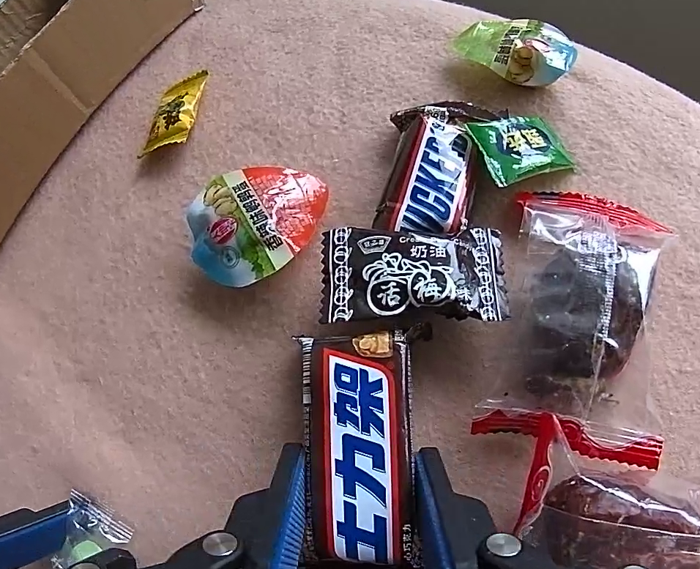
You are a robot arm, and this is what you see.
<question>Give the depth of the spot at pixel [285, 310] relative to the camera.</question>
<answer>0.14 meters</answer>
<question>Measure the spot at pixel [557, 534] to the spot at pixel [321, 370], straight line.</question>
<answer>0.07 meters</answer>
<question>Could you estimate how far the spot at pixel [667, 400] is from the camera?</question>
<answer>0.11 meters</answer>
<question>Can you measure the spot at pixel [374, 503] to the spot at pixel [285, 310]?</question>
<answer>0.07 meters</answer>
<question>Depth reading at the spot at pixel [374, 503]?</question>
<answer>0.10 meters</answer>
<question>What is the distance between the camera and the spot at pixel [93, 1]?</question>
<answer>0.16 meters</answer>
<question>Of the spot at pixel [321, 370] and the spot at pixel [557, 534], which one is farther from the camera?</question>
<answer>the spot at pixel [321, 370]</answer>
